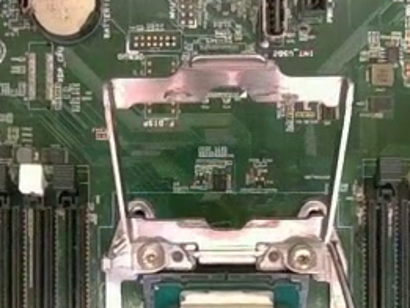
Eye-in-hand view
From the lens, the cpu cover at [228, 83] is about 19cm away.
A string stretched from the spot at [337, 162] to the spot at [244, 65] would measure 4cm.
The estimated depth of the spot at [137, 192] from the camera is 20cm.
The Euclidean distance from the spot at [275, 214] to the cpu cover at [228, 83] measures 4cm.
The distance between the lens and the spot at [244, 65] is 20cm.
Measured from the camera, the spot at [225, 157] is 20cm away.
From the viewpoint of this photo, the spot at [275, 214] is 20cm away.
